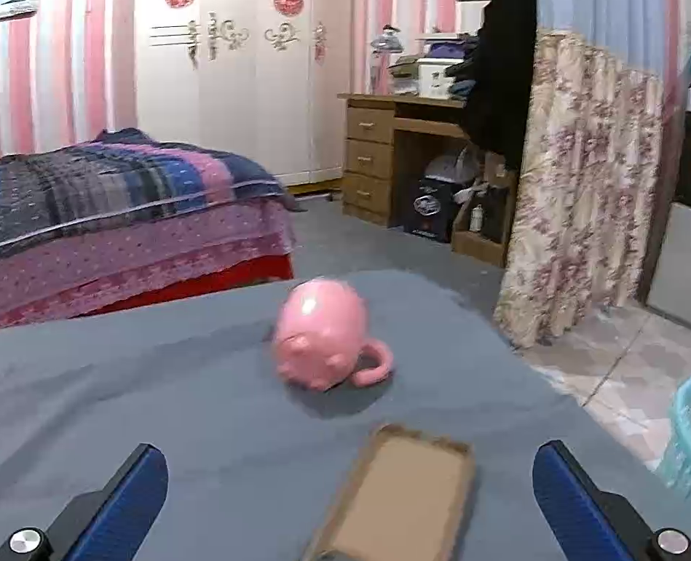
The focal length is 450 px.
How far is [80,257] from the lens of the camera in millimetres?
1019

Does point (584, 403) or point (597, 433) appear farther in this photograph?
point (584, 403)

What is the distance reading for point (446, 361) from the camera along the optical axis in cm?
41.4

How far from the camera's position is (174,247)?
3.926 ft

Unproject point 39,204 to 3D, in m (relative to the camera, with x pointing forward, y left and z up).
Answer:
(0.977, 0.801, 0.220)

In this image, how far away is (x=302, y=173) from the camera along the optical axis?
10.260 ft

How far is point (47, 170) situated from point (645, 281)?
2.540 metres

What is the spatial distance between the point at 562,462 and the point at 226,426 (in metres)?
0.280

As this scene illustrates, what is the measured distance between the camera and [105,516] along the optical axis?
0.075m

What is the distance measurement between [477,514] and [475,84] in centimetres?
191.5

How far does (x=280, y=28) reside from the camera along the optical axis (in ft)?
8.625

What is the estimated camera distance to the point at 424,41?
7.826ft

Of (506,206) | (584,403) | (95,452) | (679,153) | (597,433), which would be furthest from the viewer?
(506,206)

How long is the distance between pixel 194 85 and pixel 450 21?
5.240 ft

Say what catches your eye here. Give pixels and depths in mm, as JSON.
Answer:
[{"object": "pink mug", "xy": [322, 343], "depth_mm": 348}, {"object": "tan phone case", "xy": [399, 529], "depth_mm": 241}, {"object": "bed", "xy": [20, 223], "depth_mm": 926}]

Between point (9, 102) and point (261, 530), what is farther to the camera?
point (9, 102)

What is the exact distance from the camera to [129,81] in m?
2.371

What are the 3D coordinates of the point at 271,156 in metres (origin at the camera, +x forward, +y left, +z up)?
(2.925, 0.490, 0.841)
